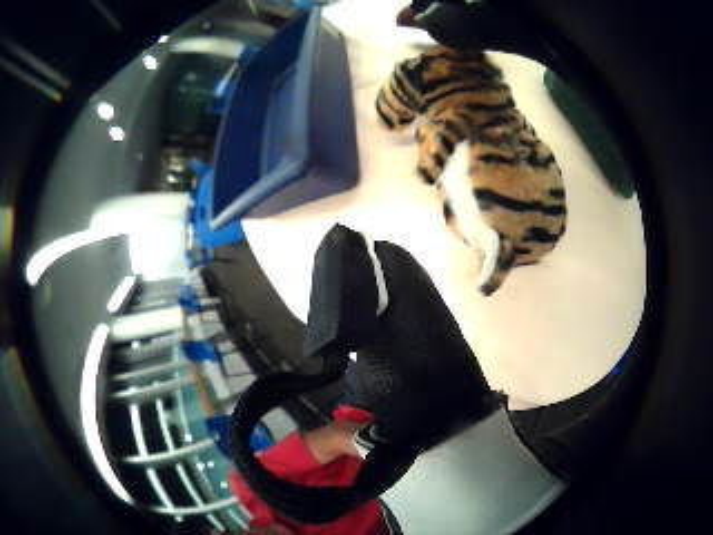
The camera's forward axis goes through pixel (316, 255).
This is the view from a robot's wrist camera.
<question>Distance, the spot at pixel (382, 208) to the spot at pixel (386, 125)?</question>
<answer>3.2 inches</answer>
<question>how far away is the spot at pixel (301, 277) from the camera in this shot</question>
<answer>10.1 inches</answer>
<question>The spot at pixel (326, 210) vs the spot at pixel (252, 139): is the first one farther from the camera? Return a boolean.</question>
<answer>false</answer>
<question>Range to the spot at pixel (212, 210)?</question>
<answer>9.5 inches</answer>
